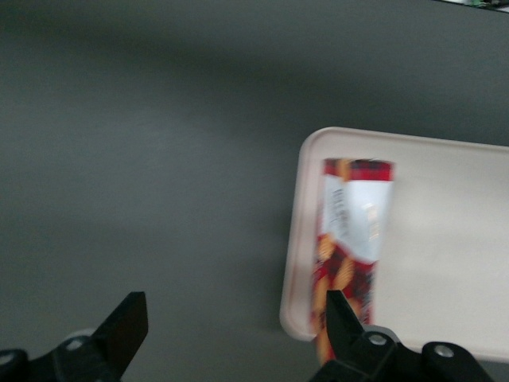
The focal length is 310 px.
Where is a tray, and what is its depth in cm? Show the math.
Location: (445, 263)
Endpoints: (395, 331), (415, 137)
Size in the image = √((415 − 395)² + (331 − 137)²) = 195 px
Real size ≈ 24.6 cm
Distance = focal length × real size / size in the image = 310 × 24.6 / 195 = 39.1 cm
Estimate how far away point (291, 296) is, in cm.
38.9
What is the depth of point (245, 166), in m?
0.38
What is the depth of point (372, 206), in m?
0.21
